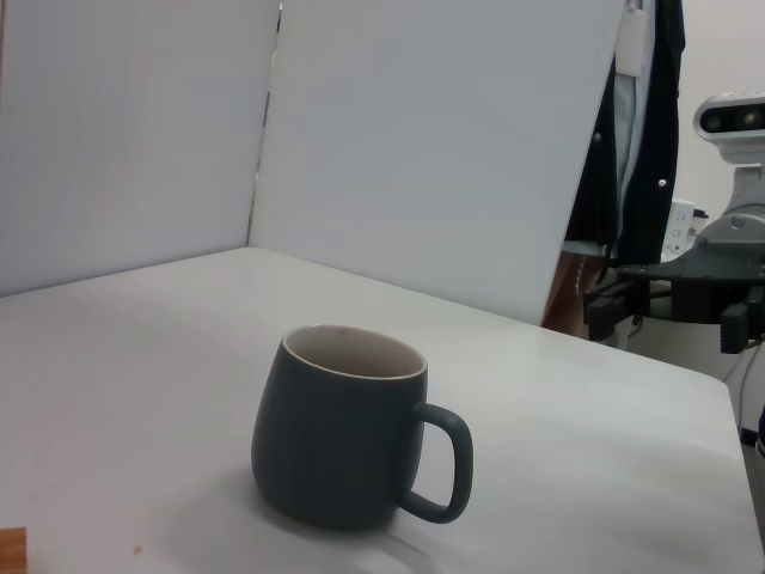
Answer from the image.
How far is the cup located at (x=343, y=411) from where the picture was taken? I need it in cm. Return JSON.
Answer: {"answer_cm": 35.9}
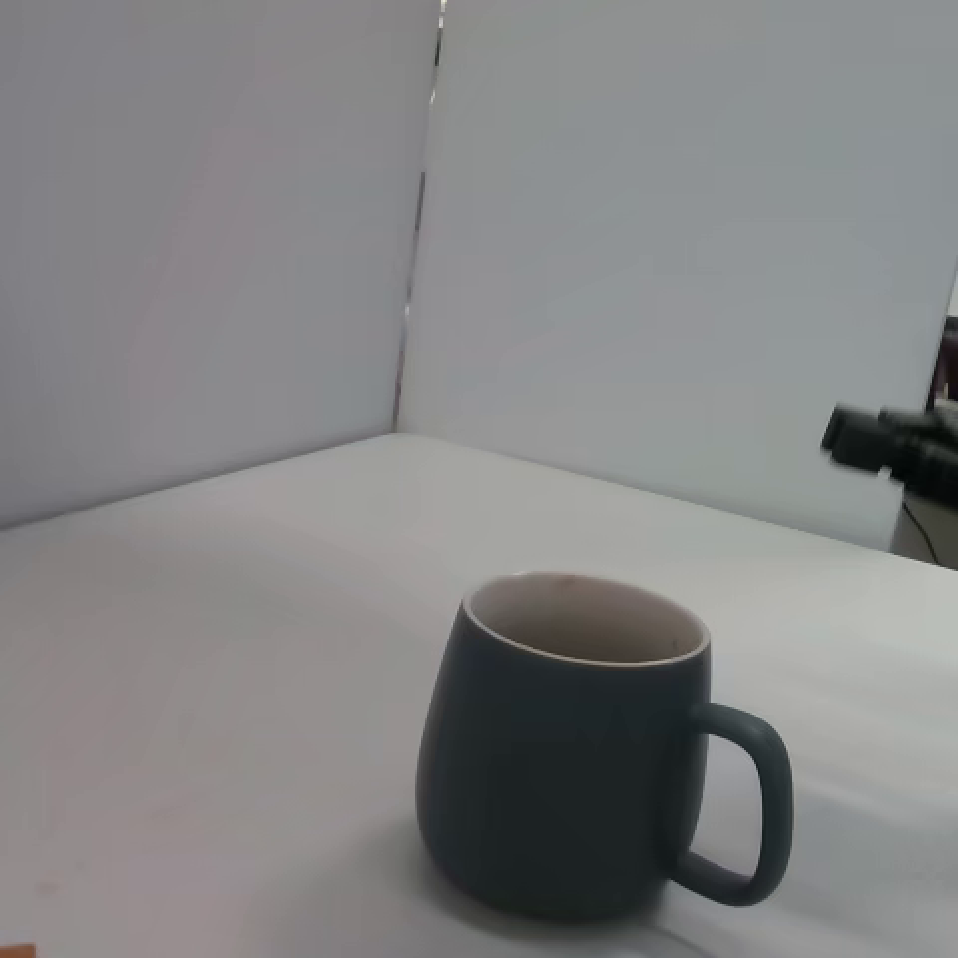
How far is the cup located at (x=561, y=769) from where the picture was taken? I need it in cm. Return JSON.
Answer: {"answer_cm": 35.6}
